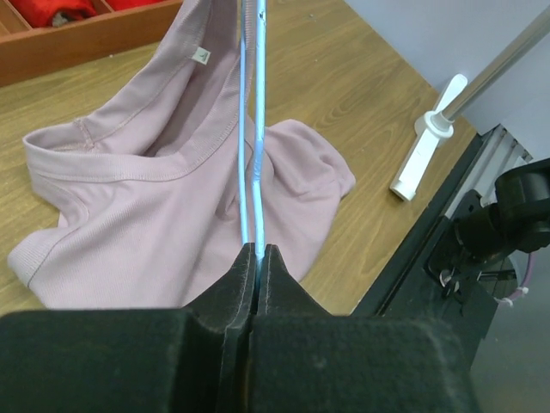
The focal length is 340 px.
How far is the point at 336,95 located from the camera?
1.706 feet

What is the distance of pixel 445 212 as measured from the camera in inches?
19.78

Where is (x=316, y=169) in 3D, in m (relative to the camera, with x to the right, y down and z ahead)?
(0.048, -0.050, 0.410)

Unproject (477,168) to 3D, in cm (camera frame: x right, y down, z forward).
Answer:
(35.0, -7.4, 58.4)

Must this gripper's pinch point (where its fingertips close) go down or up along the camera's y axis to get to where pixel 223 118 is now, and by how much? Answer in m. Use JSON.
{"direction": "up", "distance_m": 0.102}

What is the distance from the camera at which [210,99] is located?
0.309 meters

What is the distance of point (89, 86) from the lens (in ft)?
1.196

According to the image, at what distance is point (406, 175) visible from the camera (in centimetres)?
47.0

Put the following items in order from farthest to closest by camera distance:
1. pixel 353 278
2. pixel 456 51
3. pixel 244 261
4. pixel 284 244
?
pixel 456 51, pixel 353 278, pixel 284 244, pixel 244 261

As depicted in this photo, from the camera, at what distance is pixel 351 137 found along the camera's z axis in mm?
492

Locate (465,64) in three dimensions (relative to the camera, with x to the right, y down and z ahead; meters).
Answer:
(0.359, -0.278, 0.636)

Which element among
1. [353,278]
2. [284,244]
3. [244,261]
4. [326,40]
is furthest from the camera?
[326,40]

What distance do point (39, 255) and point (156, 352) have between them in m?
0.274

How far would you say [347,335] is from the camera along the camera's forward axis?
3.2 cm

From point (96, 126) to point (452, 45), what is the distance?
0.639 metres

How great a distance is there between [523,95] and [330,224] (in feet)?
1.657

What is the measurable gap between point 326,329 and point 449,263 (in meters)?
0.474

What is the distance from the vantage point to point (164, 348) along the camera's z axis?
0.033 m

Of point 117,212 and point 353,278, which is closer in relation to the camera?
point 117,212

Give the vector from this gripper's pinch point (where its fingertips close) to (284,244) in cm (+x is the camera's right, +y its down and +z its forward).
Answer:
(1.3, 1.7, 20.6)

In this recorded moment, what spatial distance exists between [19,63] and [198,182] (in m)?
0.213

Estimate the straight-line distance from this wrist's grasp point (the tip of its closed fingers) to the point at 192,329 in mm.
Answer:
110

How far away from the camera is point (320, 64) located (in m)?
0.538

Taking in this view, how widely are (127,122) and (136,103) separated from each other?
2.1 cm

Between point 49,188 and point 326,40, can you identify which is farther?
point 326,40

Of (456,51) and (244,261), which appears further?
(456,51)

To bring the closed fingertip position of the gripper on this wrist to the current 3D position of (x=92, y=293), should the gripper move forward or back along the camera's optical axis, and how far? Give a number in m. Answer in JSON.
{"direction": "forward", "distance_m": 0.105}
